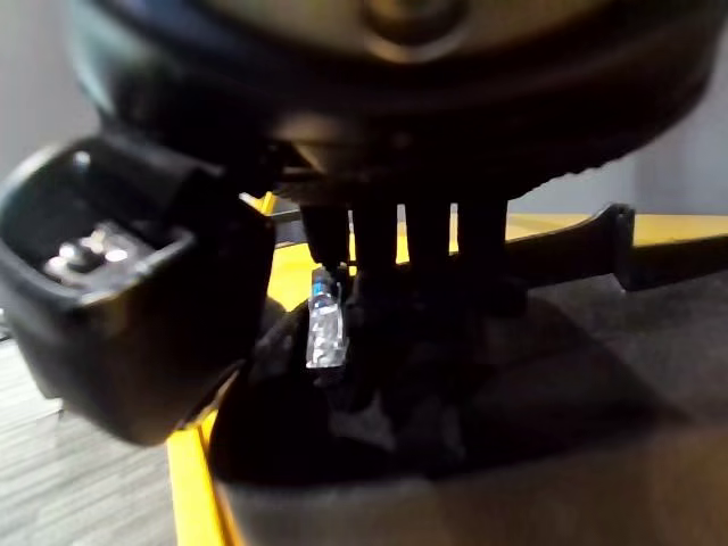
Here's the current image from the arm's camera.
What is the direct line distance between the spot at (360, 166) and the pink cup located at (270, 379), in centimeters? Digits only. Pink cup not visible
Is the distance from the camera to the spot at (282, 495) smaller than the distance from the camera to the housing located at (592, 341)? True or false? True
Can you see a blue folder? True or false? False
